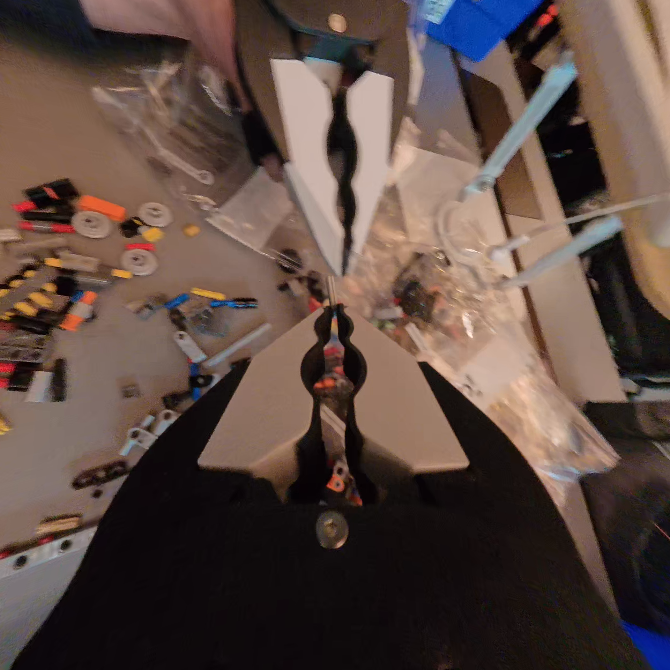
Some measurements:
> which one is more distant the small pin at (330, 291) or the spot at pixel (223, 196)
The spot at pixel (223, 196) is the more distant one.
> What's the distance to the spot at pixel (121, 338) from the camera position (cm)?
Estimated at 17.7 cm.
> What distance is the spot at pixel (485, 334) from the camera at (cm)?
It's about 24.3 cm away.
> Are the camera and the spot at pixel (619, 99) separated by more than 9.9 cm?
Yes.
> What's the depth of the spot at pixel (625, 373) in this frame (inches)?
It's roughly 35.8 in from the lens.
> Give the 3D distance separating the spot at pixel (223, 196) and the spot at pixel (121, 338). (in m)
It comes to 0.130 m.
